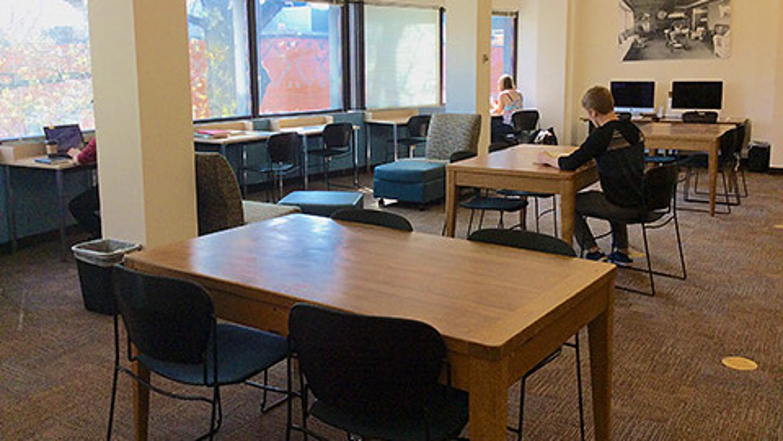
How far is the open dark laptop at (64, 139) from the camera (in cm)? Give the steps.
Opposite edges: (44, 139), (84, 139)
Physical size ≈ 31.9 cm
Size in pixels = 84 - 44 = 40 px
Focal length ≈ 780 px
Depth = focal length * physical size / size in pixels = 780 * 31.9 / 40 = 622.0 cm
